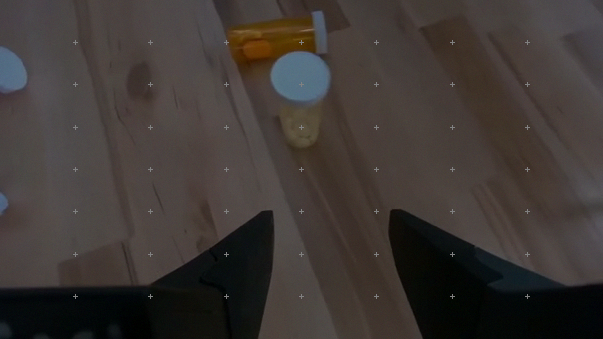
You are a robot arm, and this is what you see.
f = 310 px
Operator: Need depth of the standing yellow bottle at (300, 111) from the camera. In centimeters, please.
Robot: 14.6
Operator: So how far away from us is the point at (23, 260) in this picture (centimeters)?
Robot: 16.8
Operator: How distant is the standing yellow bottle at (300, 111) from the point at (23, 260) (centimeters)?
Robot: 17.5
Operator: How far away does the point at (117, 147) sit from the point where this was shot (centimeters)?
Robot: 19.0
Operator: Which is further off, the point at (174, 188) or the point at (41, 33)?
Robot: point at (41, 33)
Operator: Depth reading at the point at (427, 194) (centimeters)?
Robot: 18.4
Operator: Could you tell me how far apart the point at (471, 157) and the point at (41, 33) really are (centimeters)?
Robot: 31.0
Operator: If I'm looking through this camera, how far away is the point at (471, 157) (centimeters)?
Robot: 19.1
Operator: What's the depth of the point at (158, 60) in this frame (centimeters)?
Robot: 21.1
